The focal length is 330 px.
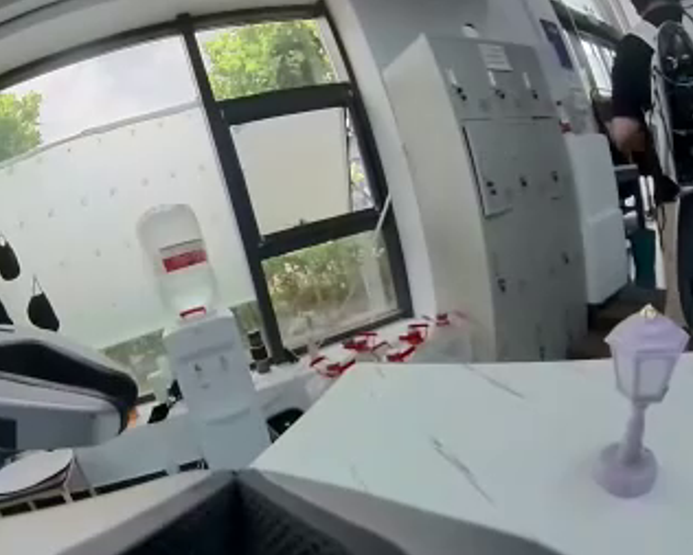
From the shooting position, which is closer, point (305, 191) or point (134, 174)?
point (134, 174)

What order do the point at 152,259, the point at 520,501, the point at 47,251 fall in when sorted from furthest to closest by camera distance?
1. the point at 47,251
2. the point at 152,259
3. the point at 520,501

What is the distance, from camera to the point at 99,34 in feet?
4.467

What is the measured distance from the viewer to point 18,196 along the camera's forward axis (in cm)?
126.0

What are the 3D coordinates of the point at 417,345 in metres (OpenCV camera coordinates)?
(0.343, 0.315, 1.596)

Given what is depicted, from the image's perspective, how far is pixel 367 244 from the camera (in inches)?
88.96

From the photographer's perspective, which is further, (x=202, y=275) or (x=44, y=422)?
(x=202, y=275)

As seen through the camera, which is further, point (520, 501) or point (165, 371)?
point (165, 371)

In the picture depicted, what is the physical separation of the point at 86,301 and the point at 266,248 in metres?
1.106

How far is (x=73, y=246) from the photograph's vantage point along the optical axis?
1427 mm

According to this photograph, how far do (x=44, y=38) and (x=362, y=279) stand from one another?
8.102ft

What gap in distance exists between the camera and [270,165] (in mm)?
1935

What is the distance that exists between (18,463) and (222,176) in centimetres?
184.2

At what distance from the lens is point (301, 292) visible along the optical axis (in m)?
2.067

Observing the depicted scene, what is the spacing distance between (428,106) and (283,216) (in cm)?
99.6

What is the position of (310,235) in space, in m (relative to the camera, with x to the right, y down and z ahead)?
(-0.211, -0.254, 2.012)

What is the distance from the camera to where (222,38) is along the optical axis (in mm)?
1767

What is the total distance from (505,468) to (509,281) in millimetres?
1476

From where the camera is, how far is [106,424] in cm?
12.6

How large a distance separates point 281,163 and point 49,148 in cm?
141.8

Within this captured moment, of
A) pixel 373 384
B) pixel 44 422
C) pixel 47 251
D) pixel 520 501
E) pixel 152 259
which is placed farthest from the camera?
pixel 47 251

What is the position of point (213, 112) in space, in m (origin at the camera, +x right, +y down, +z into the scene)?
(-0.700, -0.962, 1.687)

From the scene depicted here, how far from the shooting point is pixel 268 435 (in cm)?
135.3
